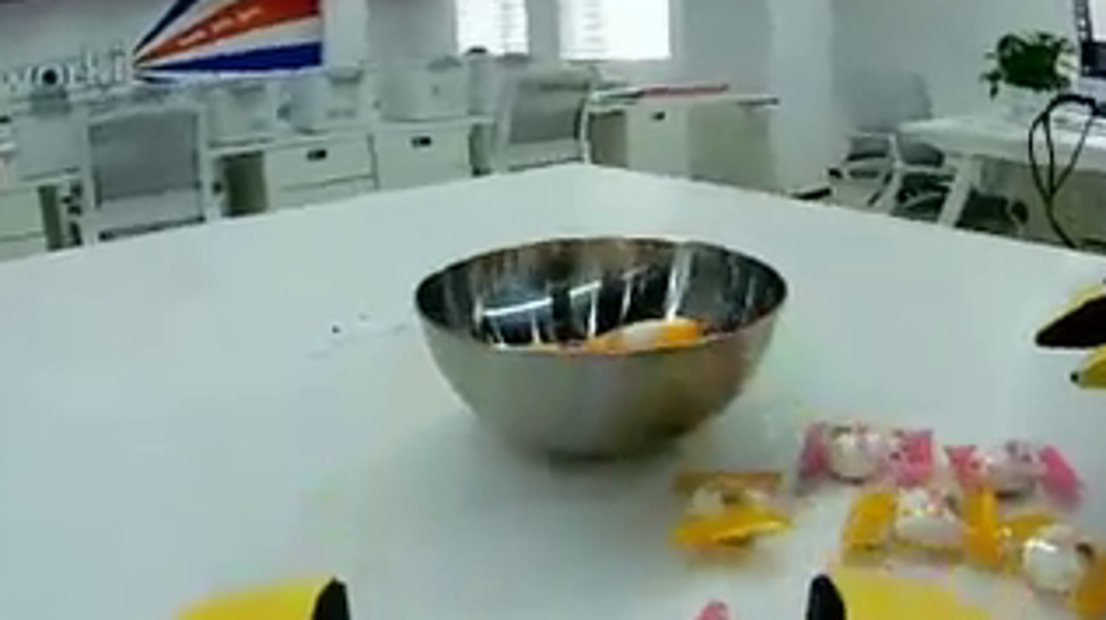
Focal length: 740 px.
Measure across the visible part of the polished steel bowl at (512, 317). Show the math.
True size ≈ 15.5 cm
Opposite edges: (432, 348), (764, 348)
Apparent size = 764 − 432 = 332 px
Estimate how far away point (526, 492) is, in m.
0.359
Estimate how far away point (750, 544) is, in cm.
30.5
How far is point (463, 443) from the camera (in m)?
0.410
